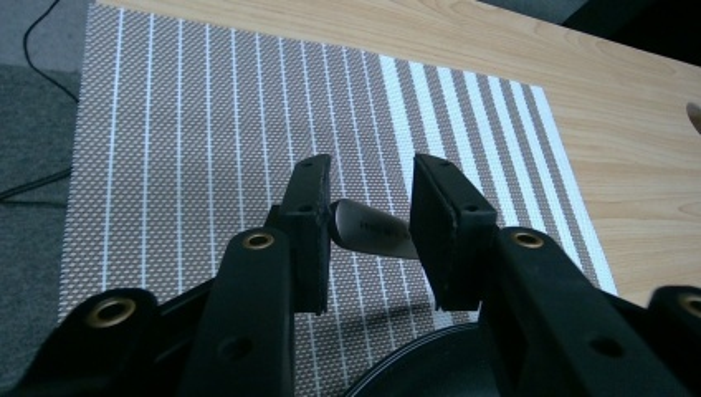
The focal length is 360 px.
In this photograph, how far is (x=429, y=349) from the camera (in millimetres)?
147

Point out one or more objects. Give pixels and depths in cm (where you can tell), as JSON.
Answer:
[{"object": "striped placemat", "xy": [207, 124], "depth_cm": 16.9}, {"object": "fork handle", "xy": [374, 234]}]

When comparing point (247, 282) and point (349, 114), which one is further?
point (349, 114)

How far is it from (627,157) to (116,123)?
1.208 ft

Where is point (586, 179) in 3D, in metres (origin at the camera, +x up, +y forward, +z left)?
(0.015, 0.270, -0.178)

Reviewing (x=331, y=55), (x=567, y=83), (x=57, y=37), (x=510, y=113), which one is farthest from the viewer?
(x=57, y=37)

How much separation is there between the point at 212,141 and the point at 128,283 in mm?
70

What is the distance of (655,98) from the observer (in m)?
0.364

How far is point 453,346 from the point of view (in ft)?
0.503

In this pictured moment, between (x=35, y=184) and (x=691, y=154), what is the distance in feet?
3.274

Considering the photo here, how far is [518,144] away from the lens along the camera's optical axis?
0.252 m

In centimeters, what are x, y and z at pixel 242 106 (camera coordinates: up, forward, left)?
(4.6, 18.0, 5.4)

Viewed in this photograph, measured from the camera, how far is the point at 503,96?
0.866 feet

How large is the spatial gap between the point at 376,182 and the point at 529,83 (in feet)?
0.585

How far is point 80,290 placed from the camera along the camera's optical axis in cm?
13.0

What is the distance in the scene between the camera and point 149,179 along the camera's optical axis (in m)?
0.152

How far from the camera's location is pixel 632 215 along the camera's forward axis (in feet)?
0.908

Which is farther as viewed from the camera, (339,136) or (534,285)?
(339,136)
